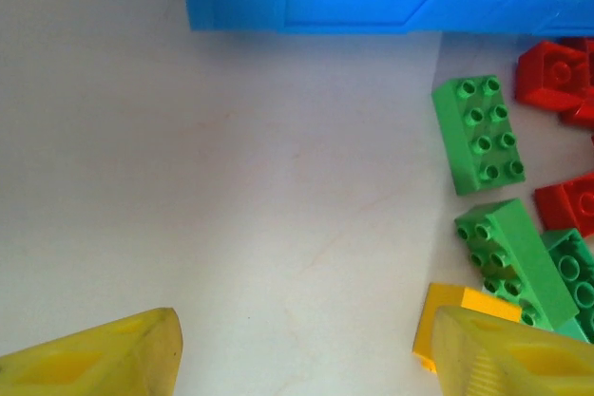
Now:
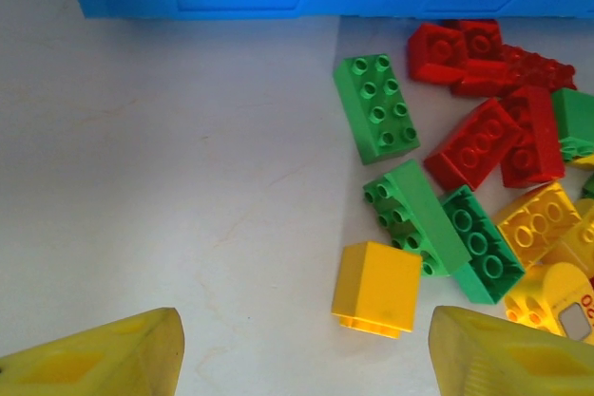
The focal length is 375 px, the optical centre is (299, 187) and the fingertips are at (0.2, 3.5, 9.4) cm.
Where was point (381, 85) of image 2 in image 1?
[488, 111]
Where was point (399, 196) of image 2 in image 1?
[501, 239]
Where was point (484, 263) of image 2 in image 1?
[591, 317]
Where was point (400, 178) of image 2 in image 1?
[503, 218]
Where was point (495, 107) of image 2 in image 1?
out of view
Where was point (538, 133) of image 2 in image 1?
out of view
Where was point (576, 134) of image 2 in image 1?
out of view
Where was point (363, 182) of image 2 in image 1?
[455, 215]
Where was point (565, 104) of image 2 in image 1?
out of view
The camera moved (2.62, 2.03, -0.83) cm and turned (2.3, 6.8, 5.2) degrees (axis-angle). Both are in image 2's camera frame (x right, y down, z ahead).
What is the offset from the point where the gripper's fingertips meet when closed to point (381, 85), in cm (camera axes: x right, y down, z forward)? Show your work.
Same point in image 1: (488, 111)
Lens distortion: small
Corrected for the turn = (488, 111) rotated by (-2.3, -6.8, -5.2) degrees = (428, 116)
Parallax in x = 428 - 381 = 47 px
Pixels from centre = 428 - 299 = 129 px
Depth = (focal length × move right - pixels from centre × move ahead) / parallax = (375 × 2.62 - 129 × (-0.83)) / 47 = (982.5 - (-107.07)) / 47 = 1089.57 / 47 = 23.2 cm
Right of the camera = (x - centre x) × depth / focal length = (381 - 299) × 23.2 / 375 = 5.1 cm
Down from the camera = (y - centre y) × depth / focal length = (85 - 187) × 23.2 / 375 = -6.3 cm
Offset = (right, down, depth) - fingertips = (5.1, -6.3, 23.2) - (0.2, 3.5, 9.4) = (4.9, -9.8, 13.8) cm
Would closing now pinch that exact spot? no
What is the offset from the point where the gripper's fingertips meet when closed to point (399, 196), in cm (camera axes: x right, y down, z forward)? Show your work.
Same point in image 1: (501, 239)
Lens distortion: small
Corrected for the turn = (501, 239) rotated by (-2.3, -6.8, -5.2) degrees = (452, 235)
Parallax in x = 452 - 399 = 53 px
Pixels from centre = 452 - 299 = 153 px
Depth = (focal length × move right - pixels from centre × move ahead) / parallax = (375 × 2.62 - 153 × (-0.83)) / 53 = (982.5 - (-126.99)) / 53 = 1109.49 / 53 = 20.9 cm
Right of the camera = (x - centre x) × depth / focal length = (399 - 299) × 20.9 / 375 = 5.6 cm
Down from the camera = (y - centre y) × depth / focal length = (196 - 187) × 20.9 / 375 = 0.5 cm
Offset = (right, down, depth) - fingertips = (5.6, 0.5, 20.9) - (0.2, 3.5, 9.4) = (5.4, -3.0, 11.5) cm
Would closing now pinch that exact spot? no
